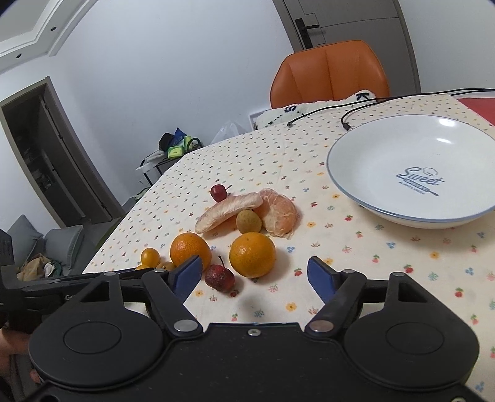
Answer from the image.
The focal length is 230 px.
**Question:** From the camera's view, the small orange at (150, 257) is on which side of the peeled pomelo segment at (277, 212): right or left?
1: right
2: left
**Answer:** 2

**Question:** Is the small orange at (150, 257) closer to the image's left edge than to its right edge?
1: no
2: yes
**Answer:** 2

